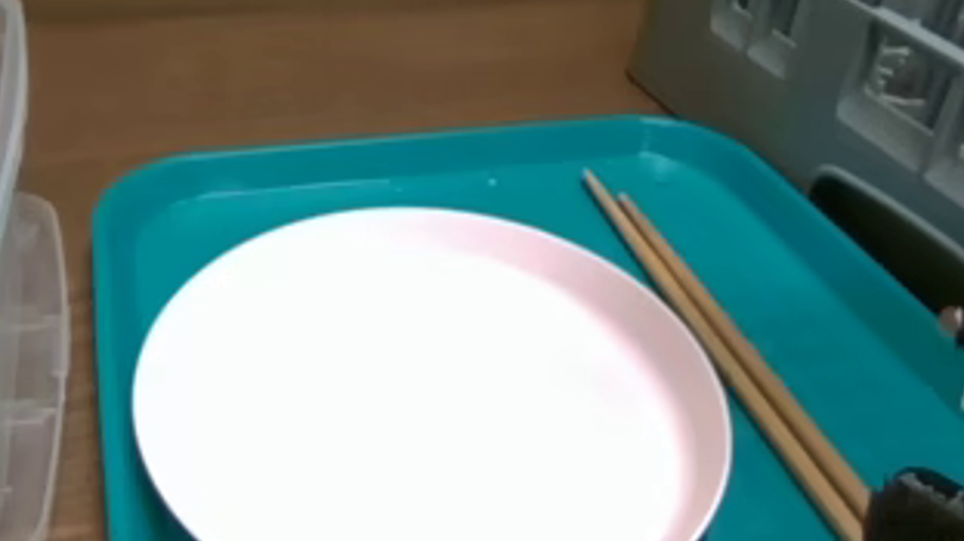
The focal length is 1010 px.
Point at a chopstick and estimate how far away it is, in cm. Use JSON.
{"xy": [811, 459], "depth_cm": 32.3}
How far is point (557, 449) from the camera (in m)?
0.320
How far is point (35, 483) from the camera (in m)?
0.298
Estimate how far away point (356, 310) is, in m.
0.370
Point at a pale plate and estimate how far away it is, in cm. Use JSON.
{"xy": [434, 431], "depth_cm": 32.3}
